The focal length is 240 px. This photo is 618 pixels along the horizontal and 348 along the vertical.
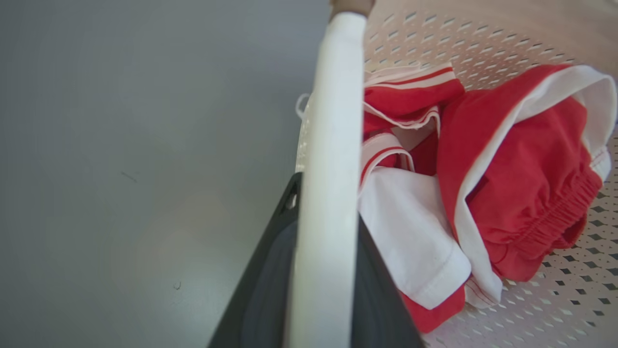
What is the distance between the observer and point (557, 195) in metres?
0.135

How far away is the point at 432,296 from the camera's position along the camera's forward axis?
14.2 centimetres

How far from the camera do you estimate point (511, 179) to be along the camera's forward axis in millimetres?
137

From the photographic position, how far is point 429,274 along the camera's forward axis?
13.8cm

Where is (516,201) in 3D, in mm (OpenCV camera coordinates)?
(126, 22, 138)

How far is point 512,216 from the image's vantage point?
141 millimetres

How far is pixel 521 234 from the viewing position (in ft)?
0.494

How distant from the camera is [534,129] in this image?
0.132 metres

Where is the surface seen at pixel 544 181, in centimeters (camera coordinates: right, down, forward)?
(14.2, 1.0, 13.4)

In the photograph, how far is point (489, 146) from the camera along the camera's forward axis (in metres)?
0.119

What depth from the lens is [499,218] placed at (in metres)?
0.144
